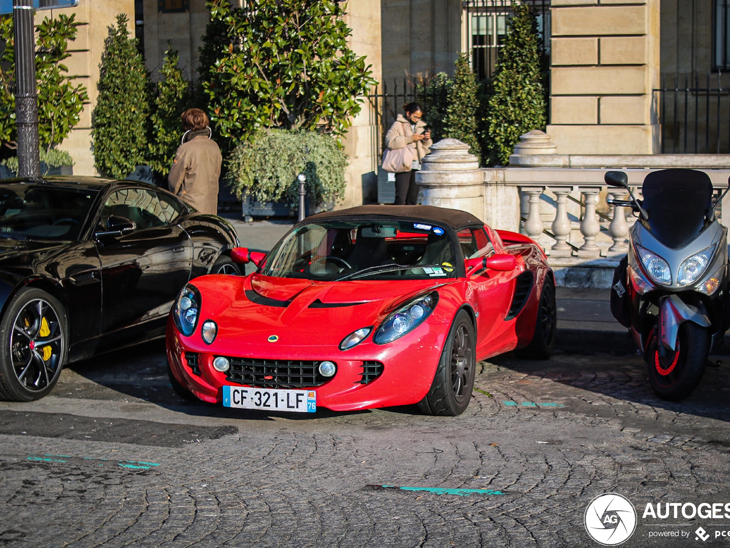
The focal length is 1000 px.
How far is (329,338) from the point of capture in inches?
227

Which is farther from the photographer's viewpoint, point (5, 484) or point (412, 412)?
point (412, 412)

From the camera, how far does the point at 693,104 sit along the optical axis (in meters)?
19.4

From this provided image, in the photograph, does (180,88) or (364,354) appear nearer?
(364,354)

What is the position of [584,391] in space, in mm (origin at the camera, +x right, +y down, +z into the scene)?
(1539, 819, 6980)

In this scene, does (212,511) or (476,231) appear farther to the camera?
(476,231)

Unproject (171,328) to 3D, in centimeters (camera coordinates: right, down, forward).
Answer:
(-123, 35, 632)

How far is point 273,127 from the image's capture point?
1597cm

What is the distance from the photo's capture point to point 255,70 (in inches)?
600

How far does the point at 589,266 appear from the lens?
35.2ft

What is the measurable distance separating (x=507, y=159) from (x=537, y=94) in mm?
1237

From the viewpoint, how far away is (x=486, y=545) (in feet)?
13.5

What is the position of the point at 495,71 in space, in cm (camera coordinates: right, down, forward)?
(246, -384, 1887)

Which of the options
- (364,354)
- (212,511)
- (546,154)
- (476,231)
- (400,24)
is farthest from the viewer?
(400,24)

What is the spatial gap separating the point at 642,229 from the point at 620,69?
8486 millimetres

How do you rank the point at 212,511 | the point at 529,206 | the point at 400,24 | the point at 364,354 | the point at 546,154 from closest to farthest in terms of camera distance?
the point at 212,511, the point at 364,354, the point at 529,206, the point at 546,154, the point at 400,24

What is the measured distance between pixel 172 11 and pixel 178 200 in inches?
564

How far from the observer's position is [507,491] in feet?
15.7

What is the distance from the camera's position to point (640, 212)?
23.1 ft

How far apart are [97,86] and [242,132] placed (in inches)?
137

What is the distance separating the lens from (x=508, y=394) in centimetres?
686

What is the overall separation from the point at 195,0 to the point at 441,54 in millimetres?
5499

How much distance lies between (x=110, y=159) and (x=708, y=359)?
12119 mm
